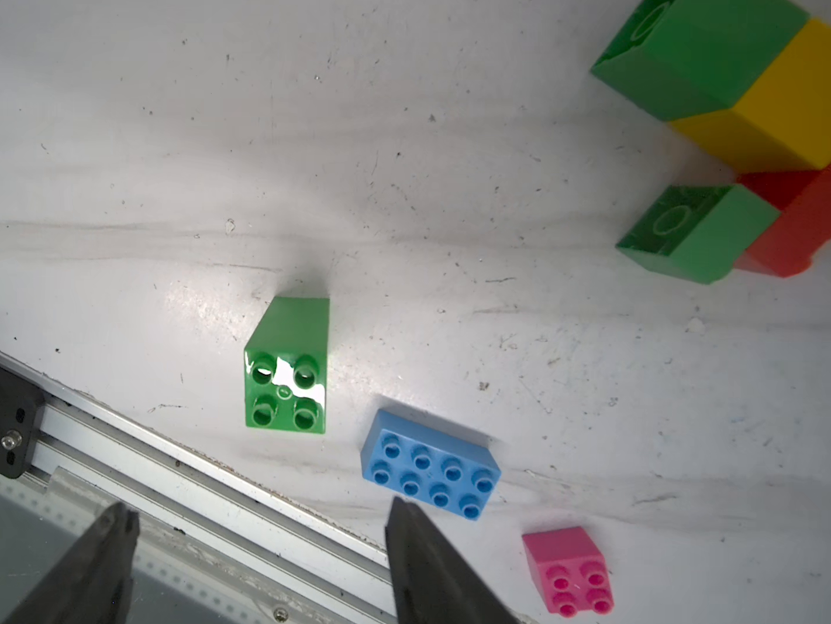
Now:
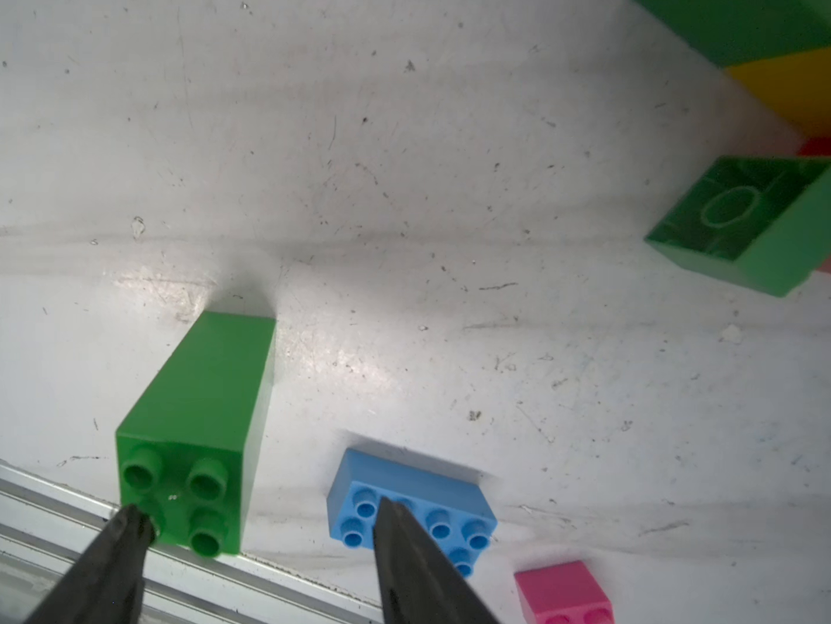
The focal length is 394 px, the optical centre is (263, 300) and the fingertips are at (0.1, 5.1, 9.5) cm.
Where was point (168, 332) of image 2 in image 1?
[244, 306]
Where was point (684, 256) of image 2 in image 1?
[644, 258]
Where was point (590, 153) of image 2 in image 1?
[568, 180]
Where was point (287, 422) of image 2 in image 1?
[331, 385]
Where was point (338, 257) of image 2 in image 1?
[376, 253]
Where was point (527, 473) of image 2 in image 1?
[529, 440]
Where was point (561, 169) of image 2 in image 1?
[546, 192]
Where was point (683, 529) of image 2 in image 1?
[671, 501]
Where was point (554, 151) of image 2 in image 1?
[540, 179]
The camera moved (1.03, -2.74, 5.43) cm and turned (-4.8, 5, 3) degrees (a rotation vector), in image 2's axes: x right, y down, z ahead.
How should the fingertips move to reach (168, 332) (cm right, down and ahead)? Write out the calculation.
Same point in image 1: (244, 306)
Lens distortion: small
Corrected for the turn = (244, 306) rotated by (4.8, -5, -3) degrees = (209, 275)
Parallax in y = 275 - 332 = -57 px
Pixels from centre = 275 - 300 = -25 px
Depth = (focal length × move down - pixels from centre × move ahead) / parallax = (394 × (-2.74) - (-25) × 5.43) / (-57) = (-1079.56 - (-135.75)) / (-57) = -943.81 / (-57) = 16.6 cm
Right of the camera = (x - centre x) × depth / focal length = (168 - 263) × 16.6 / 394 = -4.0 cm
Down from the camera = (y - centre y) × depth / focal length = (332 - 300) × 16.6 / 394 = 1.3 cm
From the fingertips = (right, down, depth) - fingertips = (-4.0, 1.3, 16.6) - (0.1, 5.1, 9.5) = (-4.1, -3.8, 7.1) cm
Between the fingers? no
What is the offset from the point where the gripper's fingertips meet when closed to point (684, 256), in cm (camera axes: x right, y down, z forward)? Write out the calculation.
Same point in image 1: (644, 258)
Lens distortion: small
Corrected for the turn = (644, 258) rotated by (4.8, -5, -3) degrees = (584, 211)
Parallax in x = 584 - 684 = -100 px
Pixels from centre = 584 - 263 = 321 px
Depth = (focal length × move right - pixels from centre × move ahead) / parallax = (394 × 1.03 - 321 × 5.43) / (-100) = (405.82 - 1743.03) / (-100) = -1337.21 / (-100) = 13.4 cm
Right of the camera = (x - centre x) × depth / focal length = (684 - 263) × 13.4 / 394 = 14.3 cm
Down from the camera = (y - centre y) × depth / focal length = (256 - 300) × 13.4 / 394 = -1.5 cm
From the fingertips = (right, down, depth) - fingertips = (14.3, -1.5, 13.4) - (0.1, 5.1, 9.5) = (14.2, -6.6, 3.9) cm
Between the fingers? no
